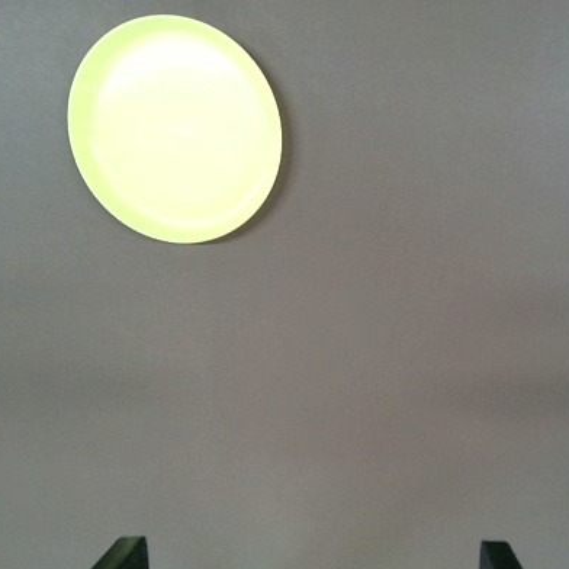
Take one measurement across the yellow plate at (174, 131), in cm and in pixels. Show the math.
Physical size ≈ 18.5 cm
Opposite edges: (68, 129), (280, 129)
Size in pixels = 280 - 68 = 212 px
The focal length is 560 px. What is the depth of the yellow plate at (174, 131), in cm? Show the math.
Distance = focal length · physical size / size in pixels = 560 · 18.5 / 212 = 48.9 cm
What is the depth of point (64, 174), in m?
0.514
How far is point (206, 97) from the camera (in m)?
0.487
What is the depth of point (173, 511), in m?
0.641
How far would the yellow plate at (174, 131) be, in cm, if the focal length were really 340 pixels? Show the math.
Distance = focal length · physical size / size in pixels = 340 · 18.5 / 212 = 29.7 cm
